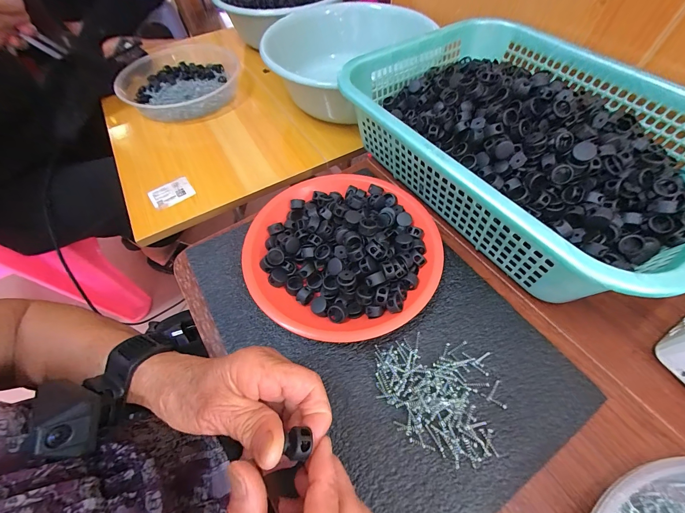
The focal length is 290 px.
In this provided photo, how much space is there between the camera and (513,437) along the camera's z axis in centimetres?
22.3

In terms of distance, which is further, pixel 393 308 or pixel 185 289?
pixel 185 289

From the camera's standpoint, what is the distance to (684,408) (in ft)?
0.785

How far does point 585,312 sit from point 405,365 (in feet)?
0.633

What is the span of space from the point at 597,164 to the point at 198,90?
0.606 metres

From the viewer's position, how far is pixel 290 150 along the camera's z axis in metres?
0.544

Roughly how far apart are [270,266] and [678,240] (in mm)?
347

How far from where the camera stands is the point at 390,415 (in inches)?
9.15

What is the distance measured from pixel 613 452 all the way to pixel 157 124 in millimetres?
749

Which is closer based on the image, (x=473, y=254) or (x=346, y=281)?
(x=346, y=281)

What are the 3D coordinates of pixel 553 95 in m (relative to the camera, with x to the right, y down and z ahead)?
(0.201, -0.153, 0.275)

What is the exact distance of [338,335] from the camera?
0.803 feet

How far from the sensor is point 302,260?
299 mm

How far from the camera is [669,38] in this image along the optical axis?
0.317 m

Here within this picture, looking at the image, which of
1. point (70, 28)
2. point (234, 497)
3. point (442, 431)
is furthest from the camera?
point (70, 28)

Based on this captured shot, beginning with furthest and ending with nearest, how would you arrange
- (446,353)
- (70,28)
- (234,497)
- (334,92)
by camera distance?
(70,28)
(334,92)
(446,353)
(234,497)

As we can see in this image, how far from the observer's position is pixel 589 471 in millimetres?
217

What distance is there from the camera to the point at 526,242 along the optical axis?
24.4cm

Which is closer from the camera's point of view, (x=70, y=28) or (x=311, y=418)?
(x=311, y=418)

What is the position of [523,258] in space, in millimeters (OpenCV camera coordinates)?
(163, 2, 259)

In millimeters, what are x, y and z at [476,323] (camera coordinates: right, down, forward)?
(126, 63, 271)

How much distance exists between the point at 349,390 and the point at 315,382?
0.226ft

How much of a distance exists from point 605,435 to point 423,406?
0.475ft
